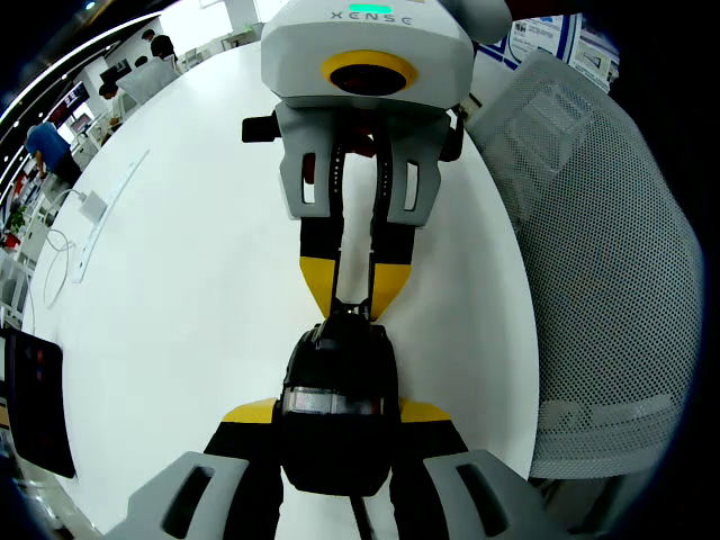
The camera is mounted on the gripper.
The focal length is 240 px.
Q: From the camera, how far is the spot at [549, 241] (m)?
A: 0.176m, roughly.
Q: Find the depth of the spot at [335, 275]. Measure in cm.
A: 14.1cm.
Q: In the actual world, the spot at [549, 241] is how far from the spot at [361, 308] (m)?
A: Roughly 0.207m.
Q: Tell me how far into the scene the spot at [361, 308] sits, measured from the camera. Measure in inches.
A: 6.2in from the camera.
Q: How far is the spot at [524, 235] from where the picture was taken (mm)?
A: 207mm or so.
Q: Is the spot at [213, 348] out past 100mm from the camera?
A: yes
